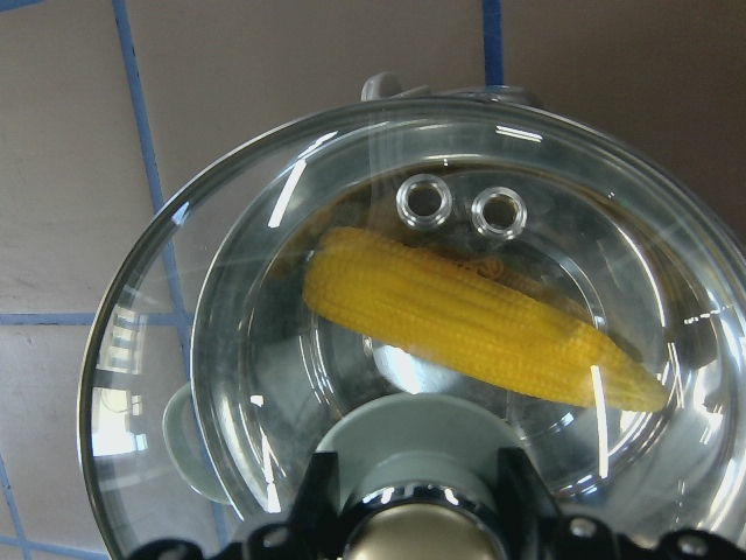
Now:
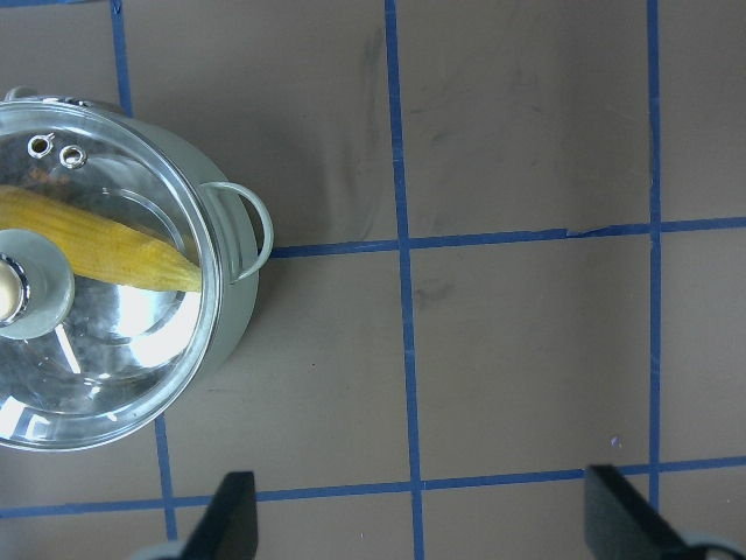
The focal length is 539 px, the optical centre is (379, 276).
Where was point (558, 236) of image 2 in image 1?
out of view
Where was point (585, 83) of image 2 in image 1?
out of view
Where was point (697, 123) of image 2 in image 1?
out of view
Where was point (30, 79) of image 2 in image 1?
[350, 45]
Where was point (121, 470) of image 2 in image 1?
out of view
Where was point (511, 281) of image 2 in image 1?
out of view
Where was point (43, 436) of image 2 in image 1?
out of view
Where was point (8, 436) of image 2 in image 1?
out of view
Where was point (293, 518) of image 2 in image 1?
out of view
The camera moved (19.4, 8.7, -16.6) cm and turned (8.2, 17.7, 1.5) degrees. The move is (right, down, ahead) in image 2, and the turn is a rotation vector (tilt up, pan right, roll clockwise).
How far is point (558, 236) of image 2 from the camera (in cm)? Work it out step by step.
Match in image 1: out of view, so can't triangulate
Depth ≈ 50.7 cm
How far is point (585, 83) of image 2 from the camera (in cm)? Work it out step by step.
Match in image 1: out of view, so can't triangulate
Depth ≈ 49.1 cm
